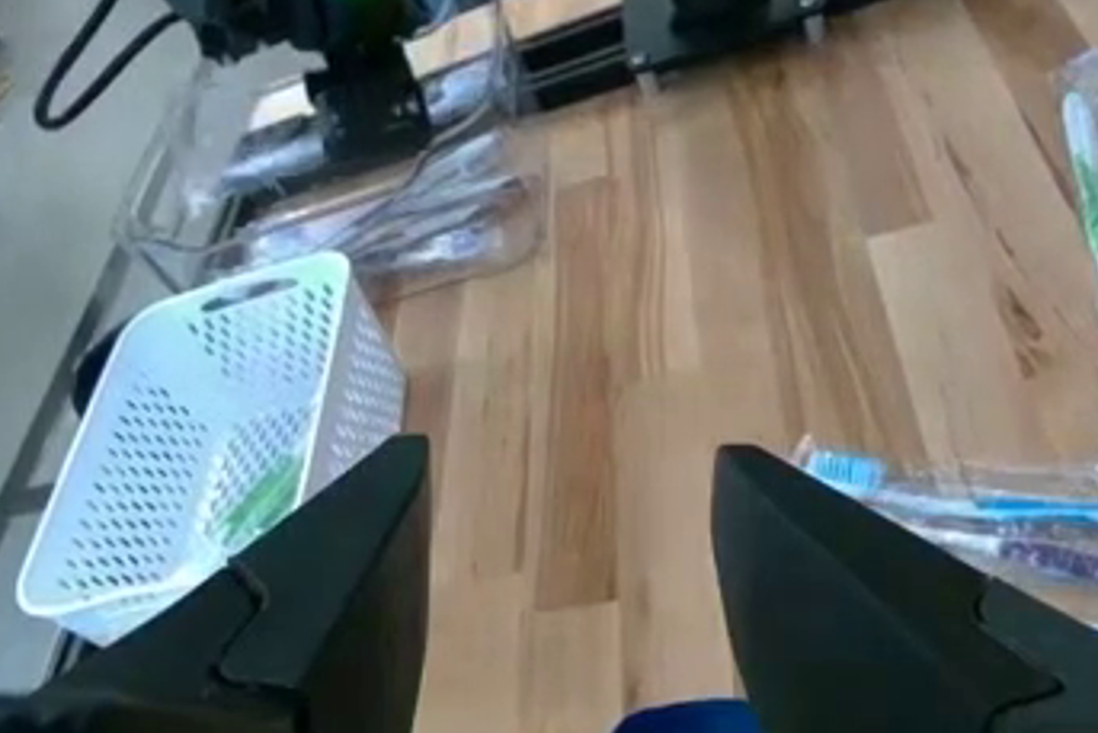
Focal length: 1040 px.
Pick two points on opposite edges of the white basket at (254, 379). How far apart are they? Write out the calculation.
Real size ≈ 20.0 cm
Edge pixels: (27, 558), (364, 297)
Size in pixels = √((364 − 27)² + (558 − 297)²) = 426 px
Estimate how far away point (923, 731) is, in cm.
6.6
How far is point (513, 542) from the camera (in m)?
0.473
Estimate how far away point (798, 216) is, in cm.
54.0
